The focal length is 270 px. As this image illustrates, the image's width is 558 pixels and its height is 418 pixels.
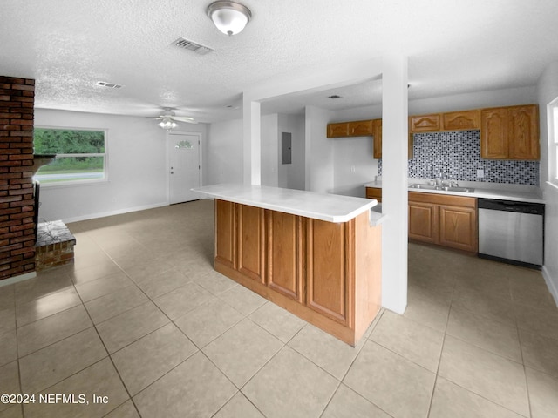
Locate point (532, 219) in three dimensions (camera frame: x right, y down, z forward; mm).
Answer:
(2949, 117, 3131)

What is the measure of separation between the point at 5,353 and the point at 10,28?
7.47 feet

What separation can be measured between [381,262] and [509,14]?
1.94 metres

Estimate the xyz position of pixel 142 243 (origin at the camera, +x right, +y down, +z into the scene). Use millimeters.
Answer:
(-2165, 546, 4266)

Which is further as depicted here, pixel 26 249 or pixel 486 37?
pixel 26 249

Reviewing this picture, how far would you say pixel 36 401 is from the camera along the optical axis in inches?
60.4

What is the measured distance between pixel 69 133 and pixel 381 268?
6.35 meters

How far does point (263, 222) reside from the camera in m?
2.51

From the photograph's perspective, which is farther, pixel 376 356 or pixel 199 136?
pixel 199 136

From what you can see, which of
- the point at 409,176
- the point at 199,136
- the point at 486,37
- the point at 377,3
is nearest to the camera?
the point at 377,3

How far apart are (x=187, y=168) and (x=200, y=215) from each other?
2.12m

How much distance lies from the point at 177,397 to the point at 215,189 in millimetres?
1901

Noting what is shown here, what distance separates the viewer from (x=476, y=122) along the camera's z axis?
3.61 metres

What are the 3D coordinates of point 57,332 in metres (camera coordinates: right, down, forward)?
(-1.75, 0.98, 2.13)

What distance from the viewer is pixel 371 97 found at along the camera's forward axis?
4242mm

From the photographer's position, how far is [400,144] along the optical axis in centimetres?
223

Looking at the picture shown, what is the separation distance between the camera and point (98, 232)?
483 cm

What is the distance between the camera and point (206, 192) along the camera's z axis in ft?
9.07

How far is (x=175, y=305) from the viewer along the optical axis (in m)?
2.50

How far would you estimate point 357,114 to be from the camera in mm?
5141

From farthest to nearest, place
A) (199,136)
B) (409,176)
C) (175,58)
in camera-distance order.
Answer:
(199,136) > (409,176) > (175,58)

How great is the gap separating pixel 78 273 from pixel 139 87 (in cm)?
244

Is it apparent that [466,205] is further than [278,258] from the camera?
Yes
